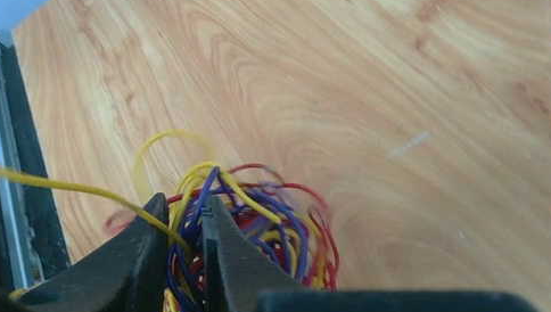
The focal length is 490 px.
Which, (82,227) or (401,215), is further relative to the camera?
(82,227)

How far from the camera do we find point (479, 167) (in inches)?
9.78

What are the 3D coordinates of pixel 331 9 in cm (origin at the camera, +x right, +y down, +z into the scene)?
(3.6, -9.7, 33.1)

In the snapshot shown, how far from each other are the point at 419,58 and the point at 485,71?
35 mm

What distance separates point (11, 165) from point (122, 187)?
140mm

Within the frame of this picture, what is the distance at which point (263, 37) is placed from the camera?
344 millimetres

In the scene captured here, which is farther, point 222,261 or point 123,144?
point 123,144

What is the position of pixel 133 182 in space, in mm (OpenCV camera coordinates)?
(-97, 18, 325)

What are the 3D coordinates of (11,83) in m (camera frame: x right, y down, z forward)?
(-0.270, -0.074, 0.468)

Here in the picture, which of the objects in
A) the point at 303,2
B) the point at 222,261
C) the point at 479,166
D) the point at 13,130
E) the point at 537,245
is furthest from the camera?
the point at 13,130

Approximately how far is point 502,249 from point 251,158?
139 millimetres

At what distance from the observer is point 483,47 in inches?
10.95

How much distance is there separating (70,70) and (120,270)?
1.242 feet

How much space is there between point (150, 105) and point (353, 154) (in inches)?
6.31

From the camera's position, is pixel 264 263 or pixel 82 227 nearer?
pixel 264 263

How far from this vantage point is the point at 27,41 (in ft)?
1.537

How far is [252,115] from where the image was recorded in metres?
0.315

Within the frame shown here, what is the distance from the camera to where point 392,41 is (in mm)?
302

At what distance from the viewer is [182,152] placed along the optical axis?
1.054ft

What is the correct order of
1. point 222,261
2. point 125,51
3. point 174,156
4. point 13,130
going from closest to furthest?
point 222,261
point 174,156
point 125,51
point 13,130

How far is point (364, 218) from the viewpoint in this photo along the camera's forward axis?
256 millimetres

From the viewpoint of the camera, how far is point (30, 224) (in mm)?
363

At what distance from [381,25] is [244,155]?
116 millimetres
